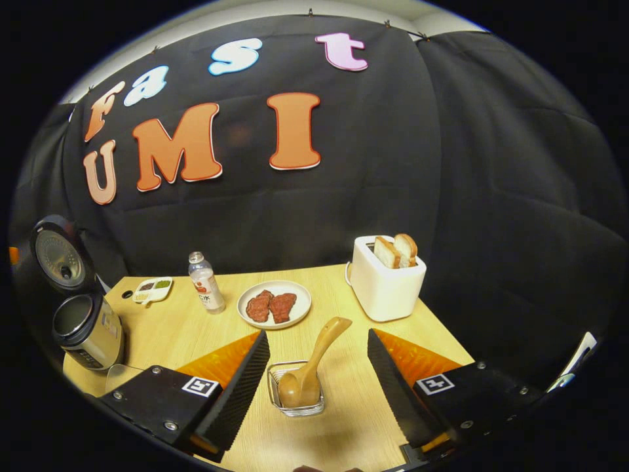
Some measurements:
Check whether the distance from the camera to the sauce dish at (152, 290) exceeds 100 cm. no
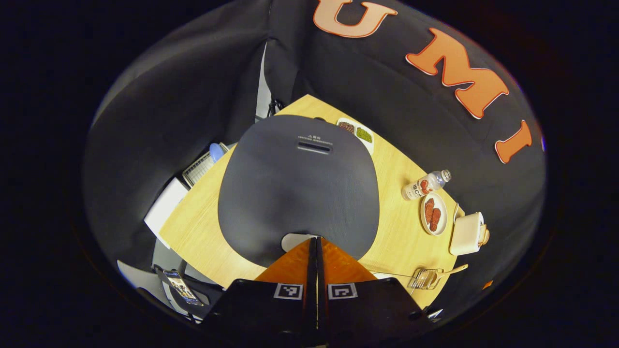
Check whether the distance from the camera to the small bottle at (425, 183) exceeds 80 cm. no
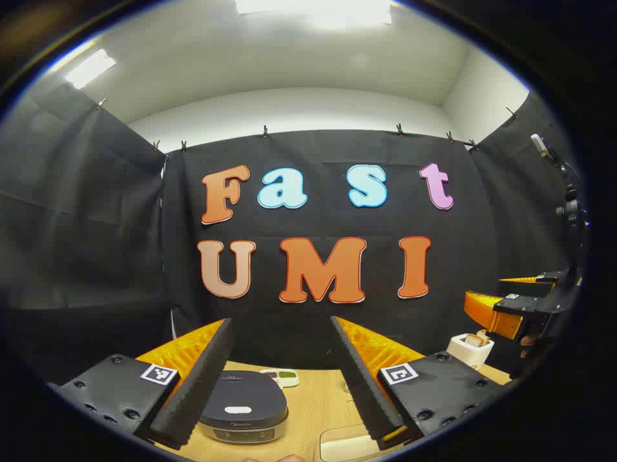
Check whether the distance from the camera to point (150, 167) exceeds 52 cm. yes
